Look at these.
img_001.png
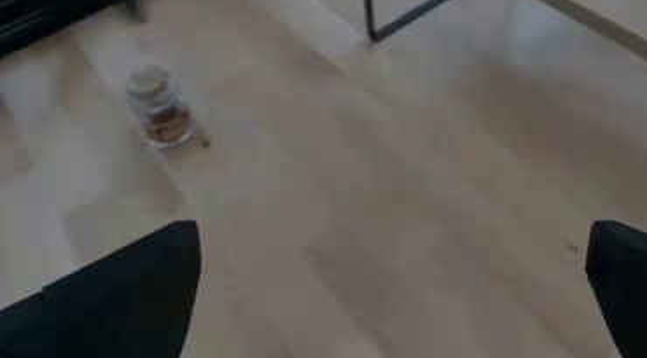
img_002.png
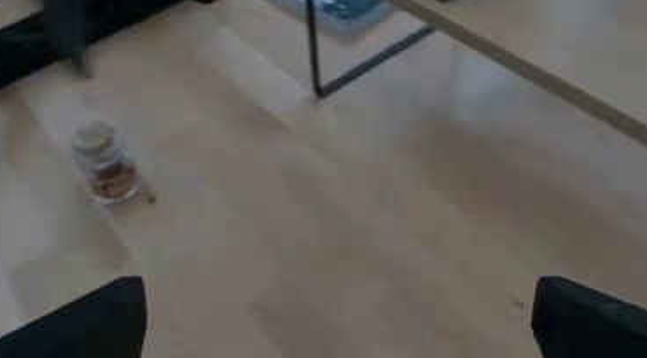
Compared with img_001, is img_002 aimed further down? no
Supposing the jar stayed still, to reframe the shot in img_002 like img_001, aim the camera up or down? down
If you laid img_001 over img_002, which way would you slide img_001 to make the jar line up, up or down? down
